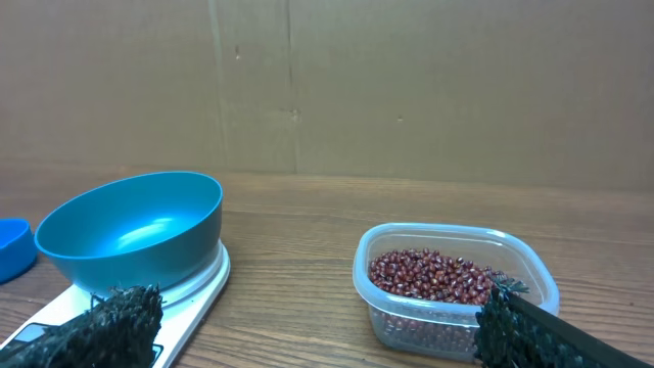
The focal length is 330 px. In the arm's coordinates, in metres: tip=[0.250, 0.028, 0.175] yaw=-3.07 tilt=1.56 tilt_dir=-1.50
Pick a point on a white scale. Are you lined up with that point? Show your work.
White scale: pixel (189, 296)
Going straight down, the gripper lands: below the picture
Gap right in the picture ≈ -0.136 m
Gap up in the picture ≈ 0.171 m
Picture right, in the arm's axes = (cos(yaw), sin(yaw)) = (cos(-3.07), sin(-3.07)) = (-0.997, -0.072)
Picture up, in the arm's axes = (-sin(yaw), cos(yaw)) = (0.072, -0.997)
Move = gap right × picture right + gap up × picture up = -0.136 × (-0.997, -0.072) + 0.171 × (0.072, -0.997) = (0.148, -0.161) m
Goal = tip + move = (0.250, 0.028) + (0.148, -0.161) = (0.398, -0.133) m
Length of the move = √(0.148² + (-0.161)²) = 0.219 m
Lined up (within 0.02 m)? 0.219 ≥ 0.02, so no
